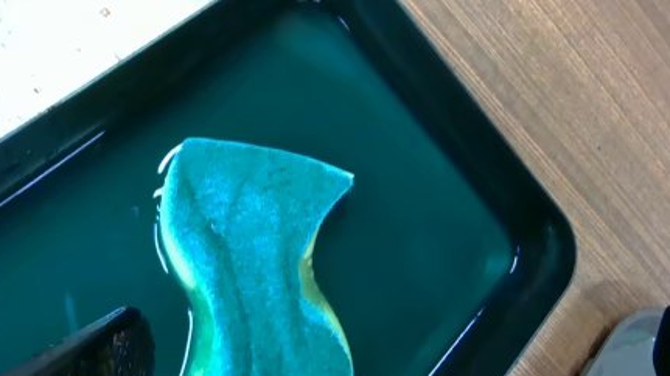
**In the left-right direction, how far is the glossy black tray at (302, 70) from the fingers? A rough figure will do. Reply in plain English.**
It's 47 millimetres to the left.

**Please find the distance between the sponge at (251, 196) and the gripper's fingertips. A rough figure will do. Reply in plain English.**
It's 104 millimetres.

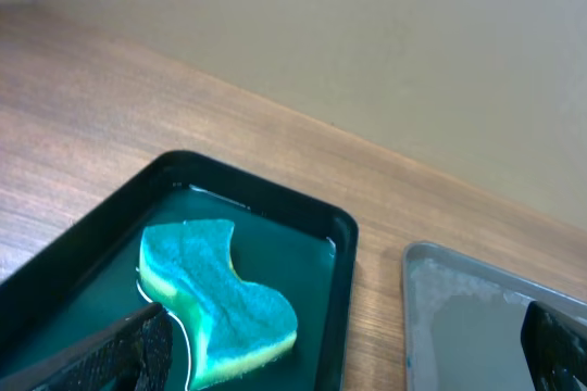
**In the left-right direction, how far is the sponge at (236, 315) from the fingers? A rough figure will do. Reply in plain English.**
It's 69 millimetres to the left.

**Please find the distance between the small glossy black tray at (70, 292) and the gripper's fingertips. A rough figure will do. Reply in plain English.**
It's 217 millimetres.

